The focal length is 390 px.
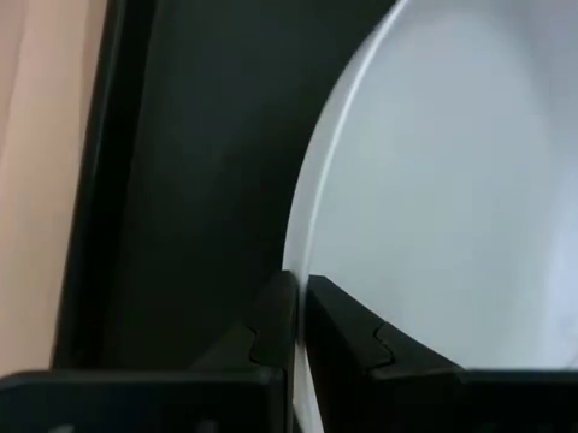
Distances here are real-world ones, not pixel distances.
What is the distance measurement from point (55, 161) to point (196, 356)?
139 mm

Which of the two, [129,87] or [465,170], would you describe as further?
[129,87]

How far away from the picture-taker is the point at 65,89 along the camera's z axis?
0.702 feet

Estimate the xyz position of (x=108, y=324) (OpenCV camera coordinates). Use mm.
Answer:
(-104, 62, 216)

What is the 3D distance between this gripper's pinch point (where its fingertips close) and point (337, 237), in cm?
2.0

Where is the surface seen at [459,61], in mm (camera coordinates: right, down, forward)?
(59, -54, 139)

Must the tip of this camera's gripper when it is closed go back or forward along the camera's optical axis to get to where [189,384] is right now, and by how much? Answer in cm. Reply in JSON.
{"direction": "back", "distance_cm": 7.6}

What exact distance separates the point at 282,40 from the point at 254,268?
140mm

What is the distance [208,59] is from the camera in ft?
0.75

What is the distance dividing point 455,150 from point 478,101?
21mm

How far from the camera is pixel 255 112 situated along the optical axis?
23.4 cm

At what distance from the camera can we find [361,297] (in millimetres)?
126

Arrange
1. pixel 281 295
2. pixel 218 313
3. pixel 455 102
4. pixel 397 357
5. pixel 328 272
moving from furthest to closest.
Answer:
pixel 218 313
pixel 455 102
pixel 328 272
pixel 281 295
pixel 397 357

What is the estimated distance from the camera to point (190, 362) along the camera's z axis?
22.6 centimetres

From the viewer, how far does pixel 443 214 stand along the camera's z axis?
148 mm

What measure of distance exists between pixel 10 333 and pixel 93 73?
0.16 metres

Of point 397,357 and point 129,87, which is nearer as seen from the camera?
point 397,357

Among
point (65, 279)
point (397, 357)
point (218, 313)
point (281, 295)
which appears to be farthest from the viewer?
point (218, 313)

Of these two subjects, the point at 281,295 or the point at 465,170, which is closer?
the point at 281,295

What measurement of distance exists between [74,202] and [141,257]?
1.89 inches

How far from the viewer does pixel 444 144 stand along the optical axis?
14.2 cm

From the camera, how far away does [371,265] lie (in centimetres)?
12.8

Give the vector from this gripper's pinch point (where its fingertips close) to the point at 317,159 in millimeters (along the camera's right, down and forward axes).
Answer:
(5, -36, 1)

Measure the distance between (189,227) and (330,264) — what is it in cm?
13.0

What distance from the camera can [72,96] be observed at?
0.21 m

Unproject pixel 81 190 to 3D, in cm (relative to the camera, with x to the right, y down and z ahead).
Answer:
(-10.8, -1.3, 19.5)

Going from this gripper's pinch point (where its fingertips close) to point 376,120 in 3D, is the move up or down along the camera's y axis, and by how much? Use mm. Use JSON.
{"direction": "up", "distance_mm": 49}
